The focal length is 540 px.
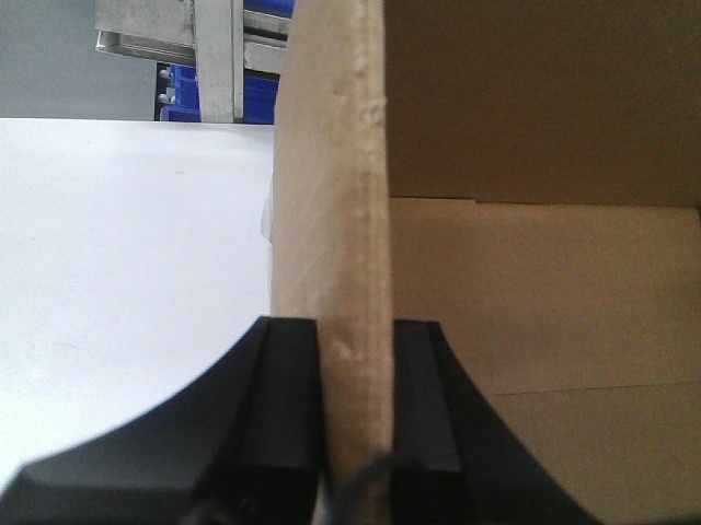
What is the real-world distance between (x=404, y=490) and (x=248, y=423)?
2.4 centimetres

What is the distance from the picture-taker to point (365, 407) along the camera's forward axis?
0.260 feet

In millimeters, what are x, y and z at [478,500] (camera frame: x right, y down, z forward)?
(16, 29, 61)

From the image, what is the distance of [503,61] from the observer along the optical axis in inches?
9.19

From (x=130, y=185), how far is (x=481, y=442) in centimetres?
58.9

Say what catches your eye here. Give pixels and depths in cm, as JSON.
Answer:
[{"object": "white table", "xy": [121, 275], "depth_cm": 53.9}, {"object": "shelf", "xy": [196, 43], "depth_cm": 58.4}]

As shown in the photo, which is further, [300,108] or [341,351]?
[300,108]

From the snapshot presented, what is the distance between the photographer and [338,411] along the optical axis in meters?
0.08

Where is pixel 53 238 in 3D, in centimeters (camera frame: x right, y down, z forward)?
(-28.6, 0.0, 54.7)

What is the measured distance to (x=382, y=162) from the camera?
8.6cm

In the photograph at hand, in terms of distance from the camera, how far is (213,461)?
6.2cm

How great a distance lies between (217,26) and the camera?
0.58 metres

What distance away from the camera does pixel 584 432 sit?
1.117 ft

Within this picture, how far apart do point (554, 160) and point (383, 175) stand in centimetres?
27.7

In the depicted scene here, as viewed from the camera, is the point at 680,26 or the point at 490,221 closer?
the point at 680,26

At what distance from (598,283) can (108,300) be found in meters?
0.43

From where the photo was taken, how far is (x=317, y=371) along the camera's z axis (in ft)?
0.31

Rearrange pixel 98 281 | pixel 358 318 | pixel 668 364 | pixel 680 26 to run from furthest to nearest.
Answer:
pixel 98 281
pixel 668 364
pixel 680 26
pixel 358 318
